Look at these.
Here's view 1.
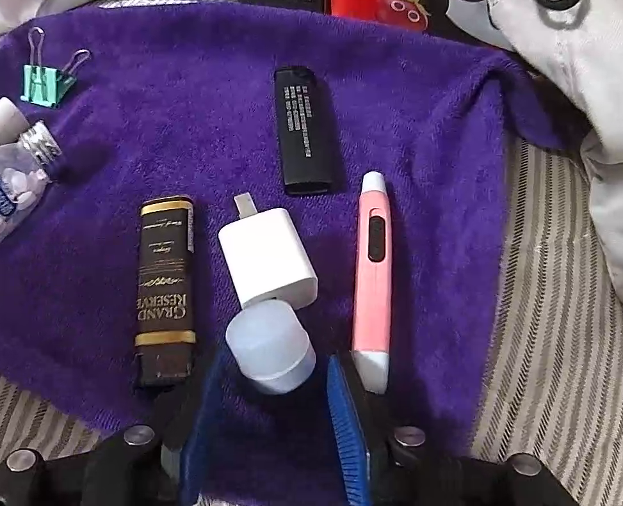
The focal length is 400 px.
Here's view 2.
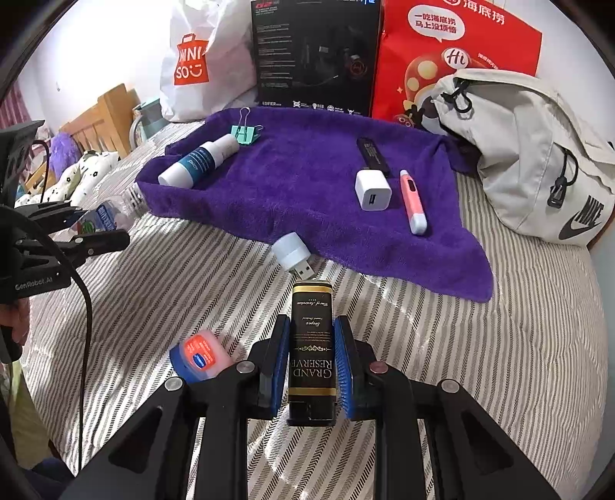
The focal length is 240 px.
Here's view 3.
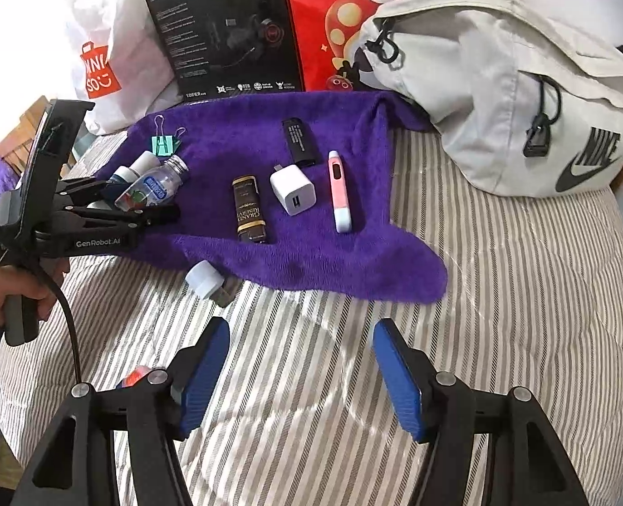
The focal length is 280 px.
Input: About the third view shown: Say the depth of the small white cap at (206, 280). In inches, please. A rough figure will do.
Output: 7 in
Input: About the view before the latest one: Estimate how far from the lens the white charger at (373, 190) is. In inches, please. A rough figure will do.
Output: 8 in
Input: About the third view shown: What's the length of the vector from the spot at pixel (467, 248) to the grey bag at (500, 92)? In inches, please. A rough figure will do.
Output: 5 in
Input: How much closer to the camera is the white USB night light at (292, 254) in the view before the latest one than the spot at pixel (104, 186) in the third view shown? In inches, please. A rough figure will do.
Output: 2 in
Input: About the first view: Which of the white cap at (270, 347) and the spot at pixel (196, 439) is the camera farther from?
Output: the white cap at (270, 347)
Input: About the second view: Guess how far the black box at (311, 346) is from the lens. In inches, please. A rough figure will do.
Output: 4 in
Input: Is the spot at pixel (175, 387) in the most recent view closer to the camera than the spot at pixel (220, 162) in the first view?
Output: yes
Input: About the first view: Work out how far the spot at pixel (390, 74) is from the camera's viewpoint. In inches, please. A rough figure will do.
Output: 7 in
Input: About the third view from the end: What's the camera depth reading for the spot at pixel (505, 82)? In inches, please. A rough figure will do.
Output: 6 in
